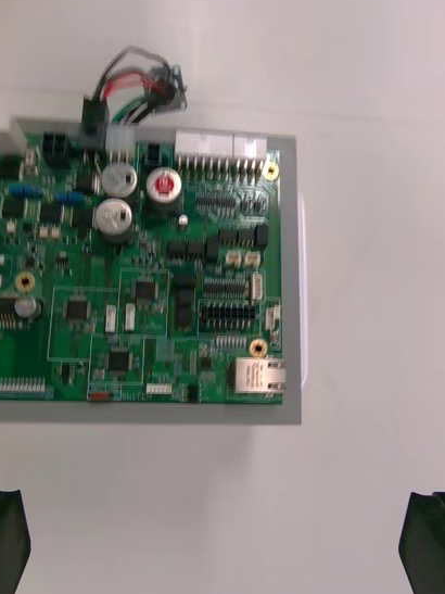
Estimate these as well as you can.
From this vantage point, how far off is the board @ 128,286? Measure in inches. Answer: roughly 8.7 in
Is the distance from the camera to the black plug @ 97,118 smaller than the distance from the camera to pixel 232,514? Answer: yes
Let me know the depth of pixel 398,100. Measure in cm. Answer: roughly 45.2 cm
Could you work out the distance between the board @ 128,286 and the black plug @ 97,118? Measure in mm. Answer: roughly 89 mm
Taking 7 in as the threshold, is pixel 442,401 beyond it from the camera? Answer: yes
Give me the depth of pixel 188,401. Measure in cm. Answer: roughly 21.3 cm
